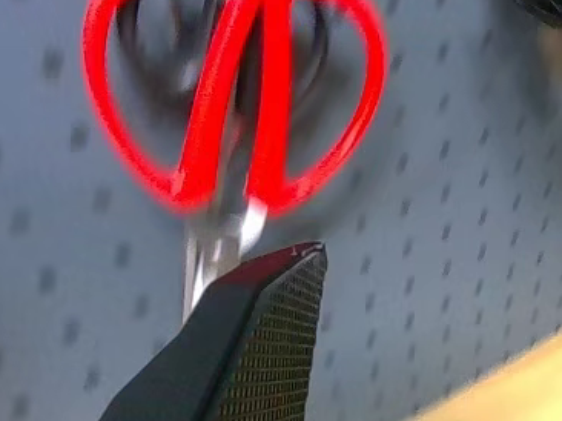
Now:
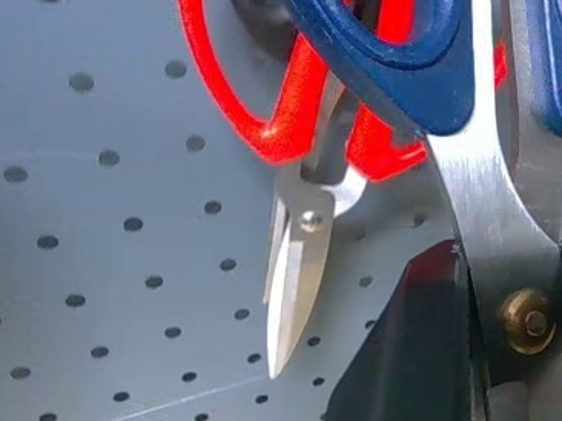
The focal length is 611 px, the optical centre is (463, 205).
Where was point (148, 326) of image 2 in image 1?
[67, 373]
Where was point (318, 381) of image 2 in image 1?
hidden
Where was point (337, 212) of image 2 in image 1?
[242, 244]
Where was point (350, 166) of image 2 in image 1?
[251, 201]
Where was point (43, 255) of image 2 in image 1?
out of view
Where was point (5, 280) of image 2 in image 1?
out of view
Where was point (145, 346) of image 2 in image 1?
[65, 393]
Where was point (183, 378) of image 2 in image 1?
hidden
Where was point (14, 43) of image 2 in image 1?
out of view
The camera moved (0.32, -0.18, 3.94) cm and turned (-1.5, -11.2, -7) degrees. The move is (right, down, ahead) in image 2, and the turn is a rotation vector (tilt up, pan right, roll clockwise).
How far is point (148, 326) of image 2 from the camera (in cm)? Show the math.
Same point in image 1: (67, 373)
Lens distortion: too large to triangulate
Depth by eye ≈ 21.6 cm
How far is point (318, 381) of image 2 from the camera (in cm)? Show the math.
Same point in image 1: hidden, so can't triangulate
Depth by eye ≈ 26.7 cm
